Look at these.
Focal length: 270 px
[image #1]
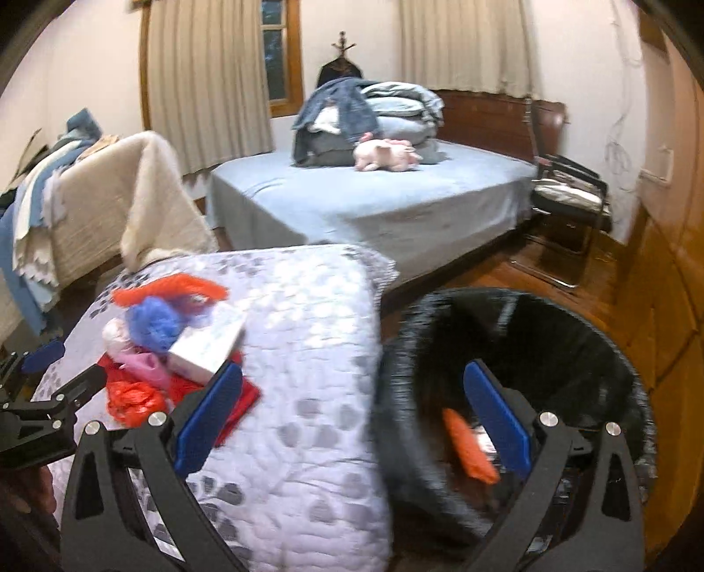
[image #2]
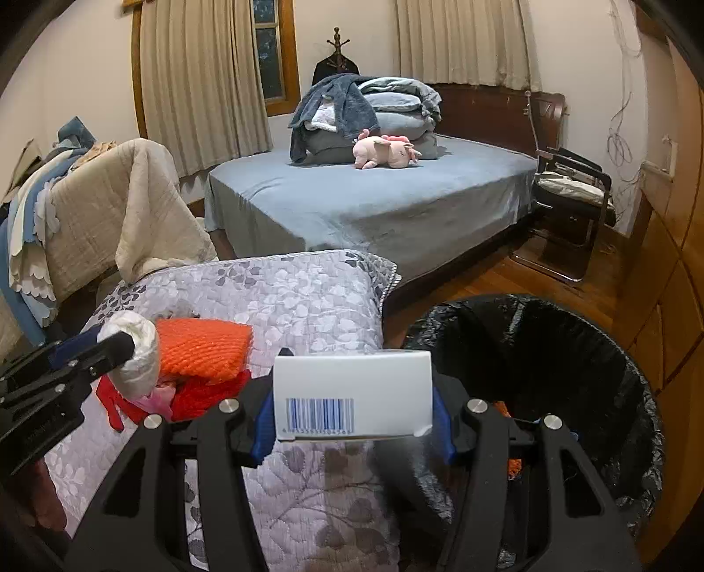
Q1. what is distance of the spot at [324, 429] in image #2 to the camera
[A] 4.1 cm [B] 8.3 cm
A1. B

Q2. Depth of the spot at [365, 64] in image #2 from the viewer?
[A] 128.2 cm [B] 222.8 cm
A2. B

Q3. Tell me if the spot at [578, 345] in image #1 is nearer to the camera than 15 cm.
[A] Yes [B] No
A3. B

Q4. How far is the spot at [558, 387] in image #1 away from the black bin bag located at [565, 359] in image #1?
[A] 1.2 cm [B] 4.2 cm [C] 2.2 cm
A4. B

